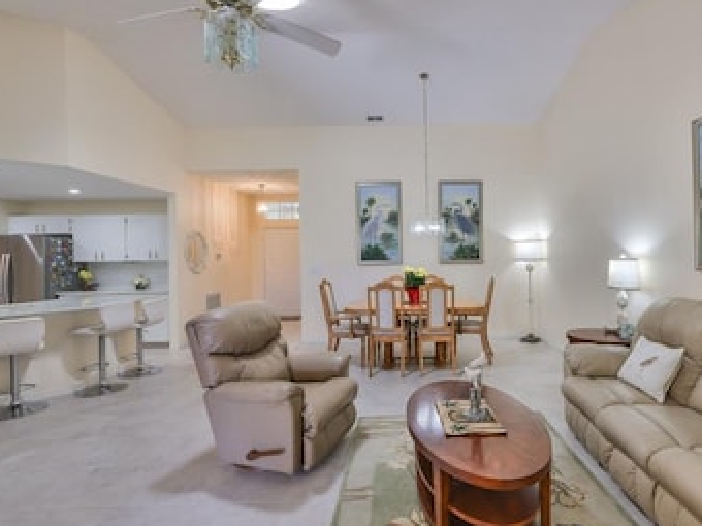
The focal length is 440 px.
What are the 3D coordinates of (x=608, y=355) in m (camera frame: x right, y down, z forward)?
(1.86, 0.66, 2.86)

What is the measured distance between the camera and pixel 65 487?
287 cm

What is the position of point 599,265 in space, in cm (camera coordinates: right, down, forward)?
(264, 2, 420)

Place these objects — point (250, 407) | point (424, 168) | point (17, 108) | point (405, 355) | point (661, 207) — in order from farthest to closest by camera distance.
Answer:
1. point (424, 168)
2. point (405, 355)
3. point (17, 108)
4. point (661, 207)
5. point (250, 407)

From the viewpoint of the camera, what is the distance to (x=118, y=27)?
14.7 ft

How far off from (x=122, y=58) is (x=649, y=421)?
583 centimetres

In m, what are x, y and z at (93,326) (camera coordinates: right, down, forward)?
(-2.49, 0.63, 4.92)

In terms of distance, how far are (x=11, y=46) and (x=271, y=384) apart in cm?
388

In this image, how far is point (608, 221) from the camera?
4030mm

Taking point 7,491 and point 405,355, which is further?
point 405,355

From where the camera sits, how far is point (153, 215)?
22.8 ft

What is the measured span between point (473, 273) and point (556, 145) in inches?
84.2

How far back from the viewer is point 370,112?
602 cm

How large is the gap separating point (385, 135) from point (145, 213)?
376 centimetres

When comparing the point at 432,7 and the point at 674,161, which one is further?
the point at 432,7

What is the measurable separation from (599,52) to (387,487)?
4312mm

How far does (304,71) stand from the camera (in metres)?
5.15

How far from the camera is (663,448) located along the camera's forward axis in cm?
183

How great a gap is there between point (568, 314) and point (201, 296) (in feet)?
17.5

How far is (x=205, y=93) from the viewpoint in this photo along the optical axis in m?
5.84

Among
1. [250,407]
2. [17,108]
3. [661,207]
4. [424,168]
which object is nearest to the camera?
[250,407]

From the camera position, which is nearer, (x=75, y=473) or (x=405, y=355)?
(x=75, y=473)

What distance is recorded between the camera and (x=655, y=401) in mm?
2393
